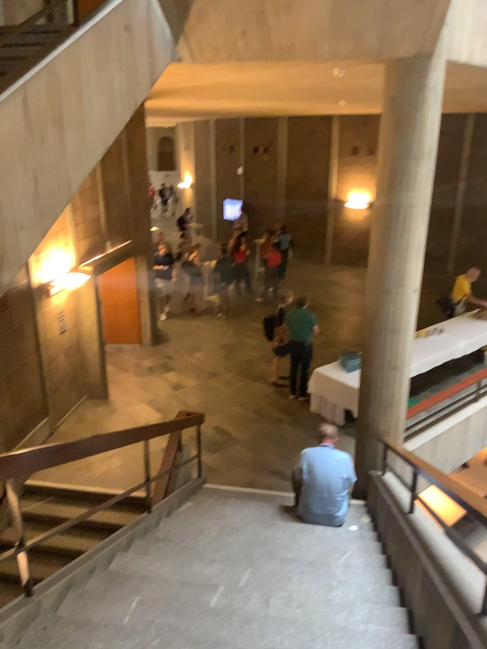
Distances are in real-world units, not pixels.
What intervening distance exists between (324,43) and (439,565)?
4.10m

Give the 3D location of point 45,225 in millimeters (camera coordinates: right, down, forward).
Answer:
(-1077, -502, 2949)

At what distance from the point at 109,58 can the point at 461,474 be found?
327cm

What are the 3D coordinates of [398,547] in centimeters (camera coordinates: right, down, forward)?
(104, 153, 358)

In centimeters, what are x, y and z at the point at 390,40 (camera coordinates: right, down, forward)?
(122, -227, 443)

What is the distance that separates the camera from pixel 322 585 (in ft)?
10.8

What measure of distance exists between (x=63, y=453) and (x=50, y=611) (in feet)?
2.62

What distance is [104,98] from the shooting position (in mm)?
3525

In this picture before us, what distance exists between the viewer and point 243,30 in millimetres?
4672

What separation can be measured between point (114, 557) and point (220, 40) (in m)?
4.30

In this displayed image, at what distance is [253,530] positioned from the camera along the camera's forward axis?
14.3 ft

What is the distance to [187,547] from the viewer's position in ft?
12.5

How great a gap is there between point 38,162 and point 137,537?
8.70 feet

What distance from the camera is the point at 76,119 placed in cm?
318

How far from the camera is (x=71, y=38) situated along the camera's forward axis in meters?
3.08

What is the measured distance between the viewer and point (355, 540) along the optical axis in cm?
422

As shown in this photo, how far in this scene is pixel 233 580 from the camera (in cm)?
328
